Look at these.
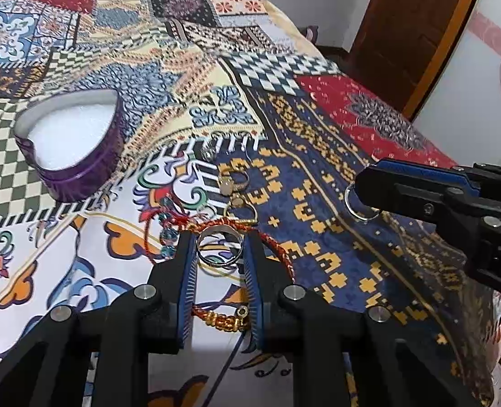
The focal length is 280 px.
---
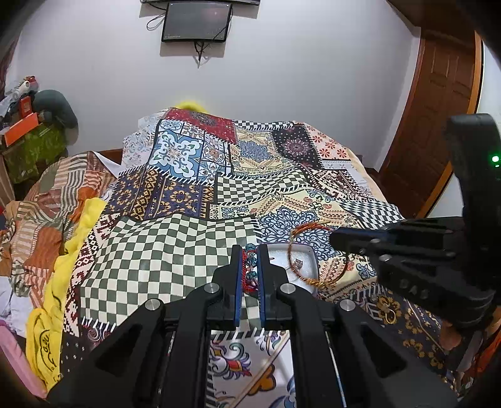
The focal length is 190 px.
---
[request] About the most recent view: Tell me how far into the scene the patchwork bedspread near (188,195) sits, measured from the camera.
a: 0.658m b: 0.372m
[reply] b: 0.372m
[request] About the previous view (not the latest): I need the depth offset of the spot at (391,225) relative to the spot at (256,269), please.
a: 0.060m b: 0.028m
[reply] a: 0.060m
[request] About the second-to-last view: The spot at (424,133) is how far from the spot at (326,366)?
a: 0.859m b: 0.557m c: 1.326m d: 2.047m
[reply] c: 1.326m
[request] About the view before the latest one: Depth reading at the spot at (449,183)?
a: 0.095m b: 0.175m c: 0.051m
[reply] a: 0.095m
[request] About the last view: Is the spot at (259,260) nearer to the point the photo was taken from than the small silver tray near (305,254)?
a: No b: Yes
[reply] b: Yes
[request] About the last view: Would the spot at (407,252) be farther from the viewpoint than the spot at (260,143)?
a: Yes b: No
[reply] b: No
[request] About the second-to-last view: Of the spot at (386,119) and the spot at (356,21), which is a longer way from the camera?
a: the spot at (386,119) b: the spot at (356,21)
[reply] b: the spot at (356,21)
